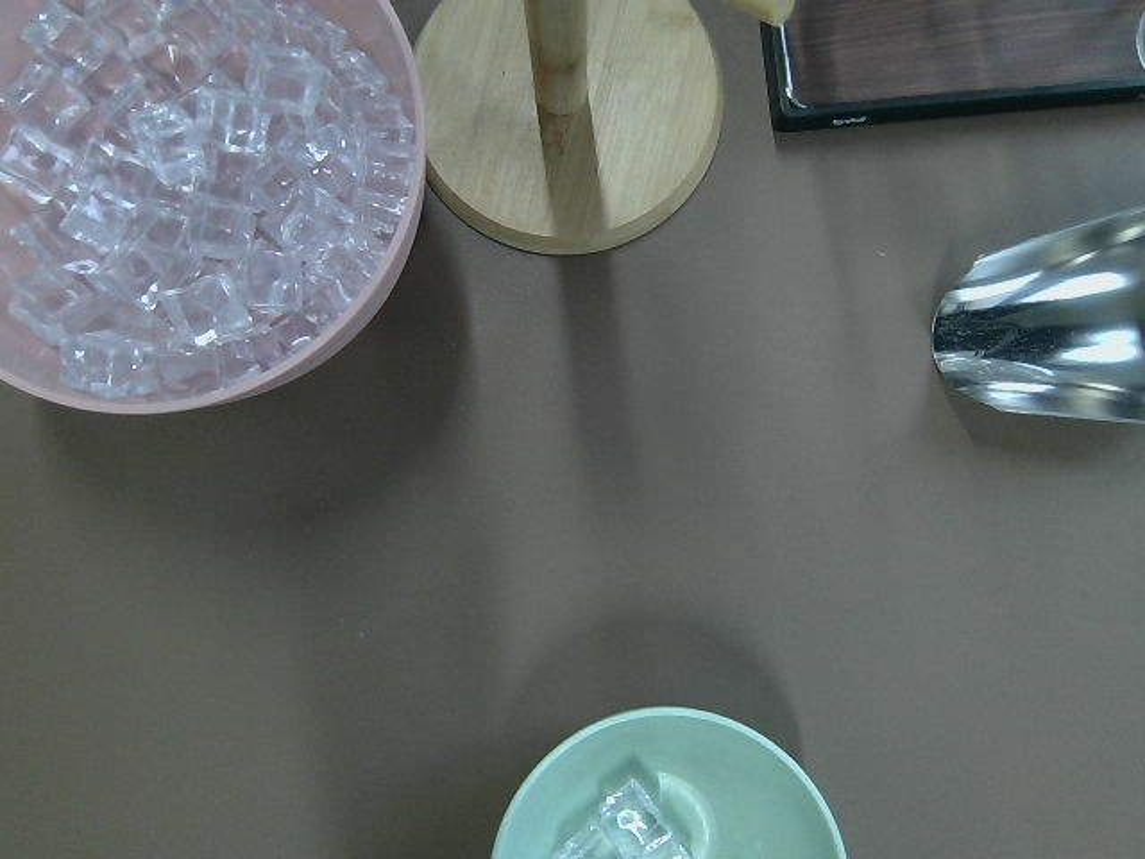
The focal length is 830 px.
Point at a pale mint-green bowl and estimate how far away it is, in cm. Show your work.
Location: (716, 770)
Opposite edges: (523, 782), (813, 782)
Size in pixels = 813 - 523 = 290 px
True size ≈ 11.2 cm
Distance = focal length · true size / size in pixels = 830 · 11.2 / 290 = 32.1 cm
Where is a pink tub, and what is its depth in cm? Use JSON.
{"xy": [385, 287], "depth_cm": 31.2}
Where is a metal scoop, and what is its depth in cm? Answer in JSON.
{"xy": [1047, 314], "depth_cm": 36.0}
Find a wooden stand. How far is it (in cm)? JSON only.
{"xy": [573, 127], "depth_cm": 38.4}
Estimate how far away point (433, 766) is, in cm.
36.4
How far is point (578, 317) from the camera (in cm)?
38.5
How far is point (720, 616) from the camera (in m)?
0.370
